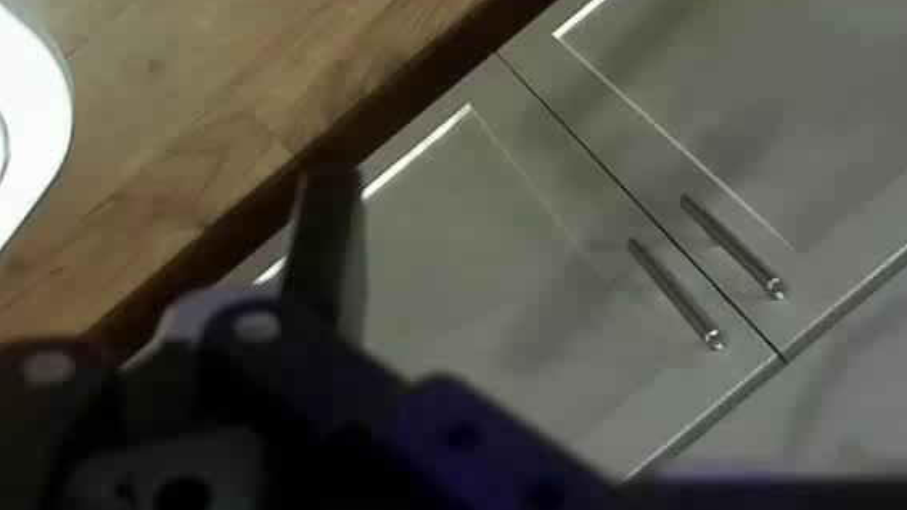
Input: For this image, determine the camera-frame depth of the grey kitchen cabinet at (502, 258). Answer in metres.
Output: 1.003
